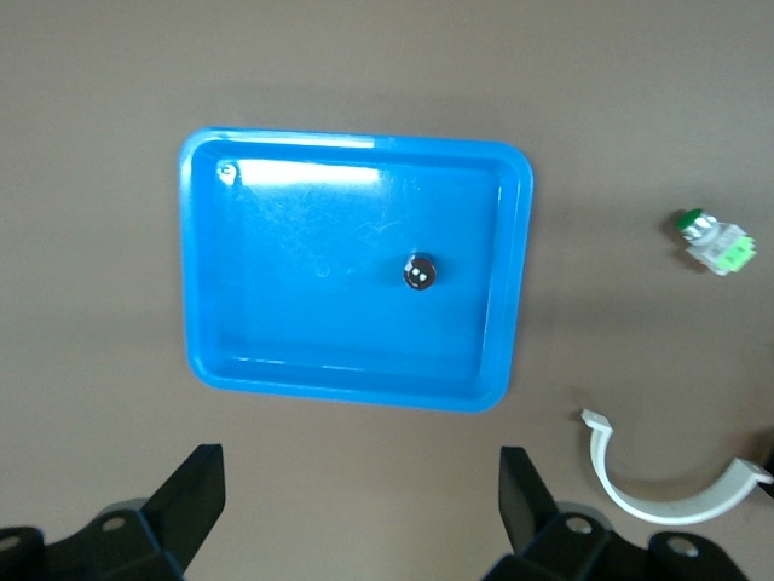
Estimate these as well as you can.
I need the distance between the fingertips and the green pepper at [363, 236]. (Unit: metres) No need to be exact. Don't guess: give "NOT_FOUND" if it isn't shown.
NOT_FOUND
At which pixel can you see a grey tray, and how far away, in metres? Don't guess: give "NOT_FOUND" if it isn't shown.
NOT_FOUND
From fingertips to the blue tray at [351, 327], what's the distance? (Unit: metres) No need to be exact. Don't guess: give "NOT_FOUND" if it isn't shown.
~0.34 m.
